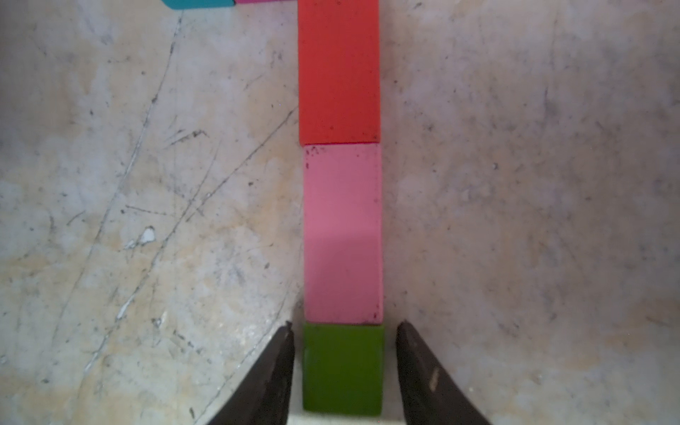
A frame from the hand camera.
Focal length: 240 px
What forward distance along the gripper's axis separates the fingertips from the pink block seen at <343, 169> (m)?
About 0.021 meters.

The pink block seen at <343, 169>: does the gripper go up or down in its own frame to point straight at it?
Up.

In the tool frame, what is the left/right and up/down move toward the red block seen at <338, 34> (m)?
0.002 meters to the left, 0.102 meters up.

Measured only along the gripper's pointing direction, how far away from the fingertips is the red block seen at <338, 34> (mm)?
About 40 millimeters.

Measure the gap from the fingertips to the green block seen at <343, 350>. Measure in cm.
About 1.0 centimeters.

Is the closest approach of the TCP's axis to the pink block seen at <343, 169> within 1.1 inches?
No.

